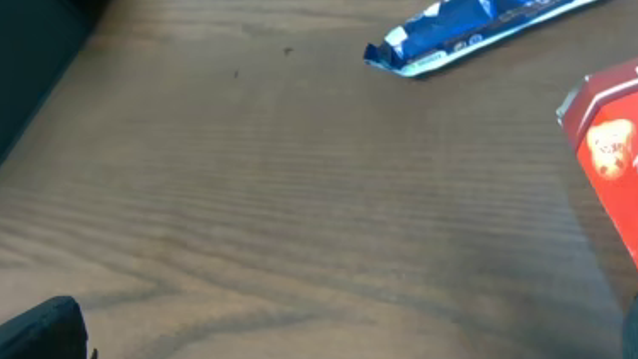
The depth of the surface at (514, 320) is 20.9 centimeters.
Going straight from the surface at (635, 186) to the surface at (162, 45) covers 34.7 centimeters.
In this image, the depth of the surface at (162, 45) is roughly 42.2 centimeters.
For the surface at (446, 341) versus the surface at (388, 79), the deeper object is the surface at (388, 79).
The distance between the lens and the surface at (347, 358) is 22.8 centimeters.
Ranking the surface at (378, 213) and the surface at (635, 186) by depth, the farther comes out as the surface at (378, 213).
